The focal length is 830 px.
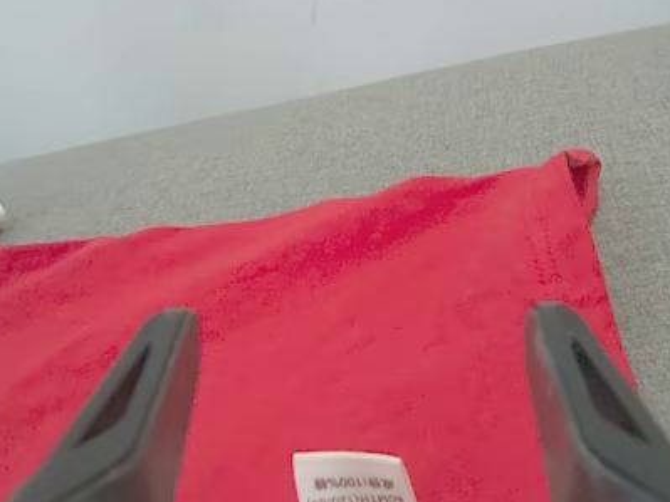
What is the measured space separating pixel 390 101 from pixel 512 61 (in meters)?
0.07

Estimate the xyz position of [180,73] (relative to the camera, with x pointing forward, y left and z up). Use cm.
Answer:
(64.9, 11.8, 13.6)

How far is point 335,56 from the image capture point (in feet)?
2.04

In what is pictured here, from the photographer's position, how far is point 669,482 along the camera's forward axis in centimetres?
7.7

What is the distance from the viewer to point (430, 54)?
2.003 ft

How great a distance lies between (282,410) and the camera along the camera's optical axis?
0.23 m

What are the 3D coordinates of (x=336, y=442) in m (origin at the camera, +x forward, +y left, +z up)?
(0.217, 0.000, -0.051)

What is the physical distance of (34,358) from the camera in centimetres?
28.4

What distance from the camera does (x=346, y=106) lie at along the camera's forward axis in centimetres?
42.4

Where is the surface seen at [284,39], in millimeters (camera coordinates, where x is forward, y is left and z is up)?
(622, 37, 156)

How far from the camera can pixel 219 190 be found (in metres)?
0.37

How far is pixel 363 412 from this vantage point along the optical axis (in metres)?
0.22

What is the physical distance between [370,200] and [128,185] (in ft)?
0.53

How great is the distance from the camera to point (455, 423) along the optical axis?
208 millimetres
